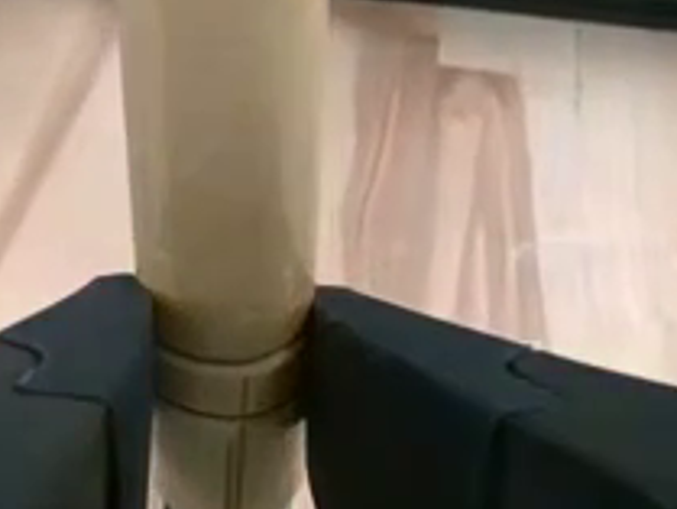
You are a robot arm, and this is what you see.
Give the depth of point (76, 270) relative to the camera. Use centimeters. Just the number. 32.1
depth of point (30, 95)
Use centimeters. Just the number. 36.3
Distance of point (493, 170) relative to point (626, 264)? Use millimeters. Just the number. 49
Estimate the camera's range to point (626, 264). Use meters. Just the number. 0.338
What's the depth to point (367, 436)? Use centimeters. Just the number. 8.7
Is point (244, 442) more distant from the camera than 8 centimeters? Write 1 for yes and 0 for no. 1
